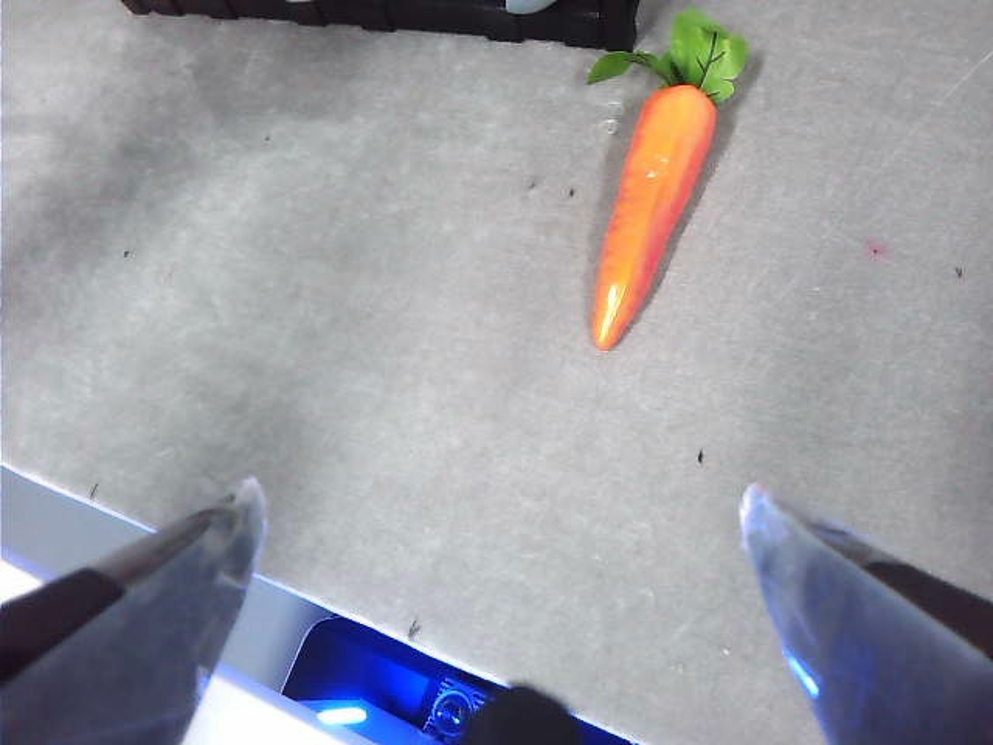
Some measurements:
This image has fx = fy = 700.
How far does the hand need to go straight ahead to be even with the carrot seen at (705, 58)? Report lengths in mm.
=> approx. 287 millimeters
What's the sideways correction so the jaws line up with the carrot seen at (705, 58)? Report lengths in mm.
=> right by 103 millimeters
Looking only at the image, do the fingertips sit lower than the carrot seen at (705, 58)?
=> yes
